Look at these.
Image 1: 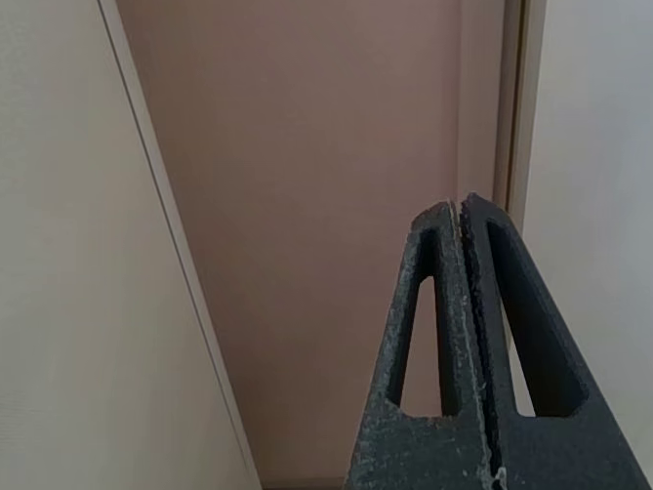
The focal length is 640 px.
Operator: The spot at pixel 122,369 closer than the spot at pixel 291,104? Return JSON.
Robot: {"estimate": true}
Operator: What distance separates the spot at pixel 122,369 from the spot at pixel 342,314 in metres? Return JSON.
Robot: {"estimate_m": 0.312}
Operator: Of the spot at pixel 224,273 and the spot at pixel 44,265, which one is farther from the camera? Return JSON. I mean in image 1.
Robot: {"estimate": "spot at pixel 224,273"}
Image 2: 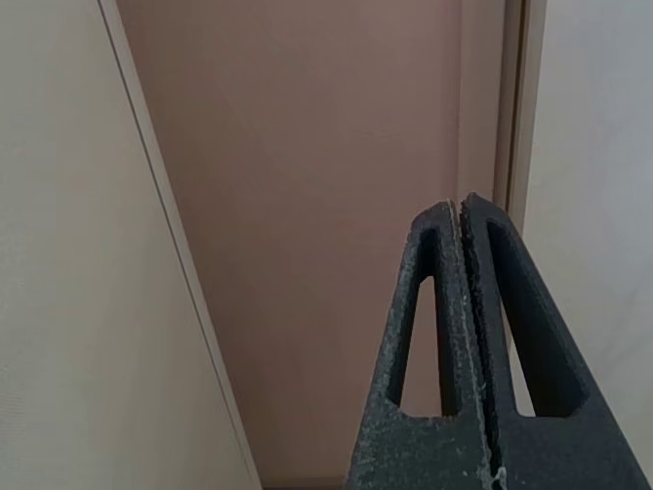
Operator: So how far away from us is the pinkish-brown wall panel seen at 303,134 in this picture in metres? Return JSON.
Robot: {"estimate_m": 0.570}
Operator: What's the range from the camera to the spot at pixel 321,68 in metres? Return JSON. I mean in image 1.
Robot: {"estimate_m": 0.534}
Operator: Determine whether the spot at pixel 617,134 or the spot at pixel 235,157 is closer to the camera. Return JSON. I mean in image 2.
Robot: {"estimate": "spot at pixel 617,134"}
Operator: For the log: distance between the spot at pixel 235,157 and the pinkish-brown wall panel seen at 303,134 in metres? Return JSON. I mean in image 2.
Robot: {"estimate_m": 0.067}
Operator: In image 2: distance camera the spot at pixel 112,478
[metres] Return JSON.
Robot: {"estimate_m": 0.390}
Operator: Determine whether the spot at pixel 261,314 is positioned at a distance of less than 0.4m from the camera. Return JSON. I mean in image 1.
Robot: {"estimate": false}
